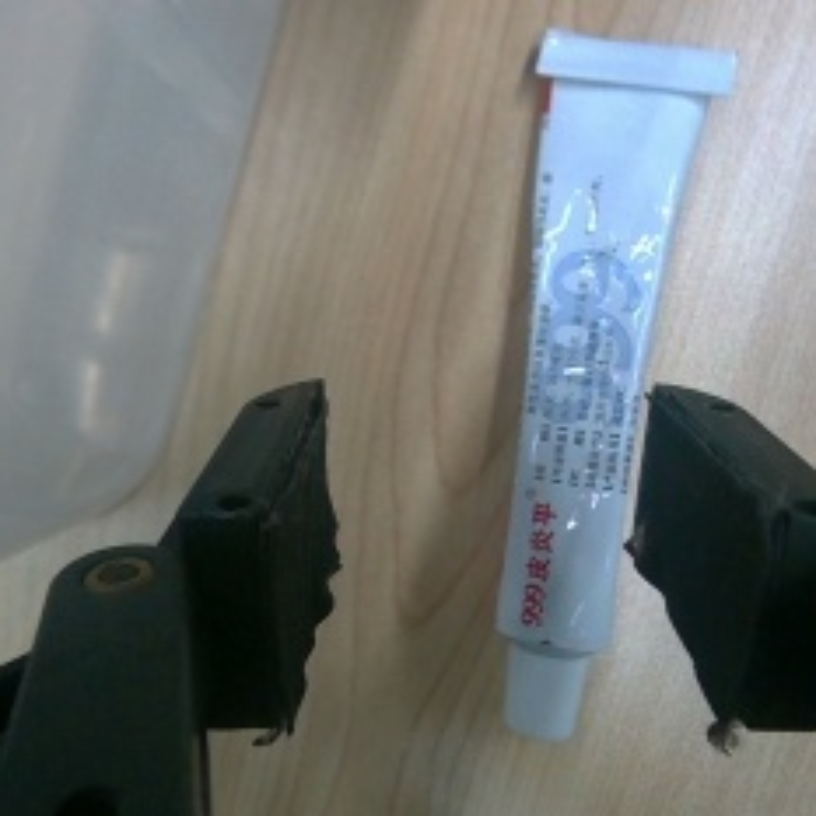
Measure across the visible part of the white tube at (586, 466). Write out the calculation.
Physical size ≈ 12.5 cm
Endpoints: (552, 736), (639, 48)
Size in pixels = √((639 - 552)² + (736 - 48)²) = 693 px
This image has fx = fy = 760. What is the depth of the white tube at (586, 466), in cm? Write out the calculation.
Depth = focal length × physical size / size in pixels = 760 × 12.5 / 693 = 13.7 cm
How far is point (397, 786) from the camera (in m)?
0.16
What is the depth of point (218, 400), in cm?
15.5
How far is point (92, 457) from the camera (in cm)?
15.8
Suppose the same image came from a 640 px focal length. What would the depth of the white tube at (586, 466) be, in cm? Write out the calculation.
Depth = focal length × physical size / size in pixels = 640 × 12.5 / 693 = 11.5 cm
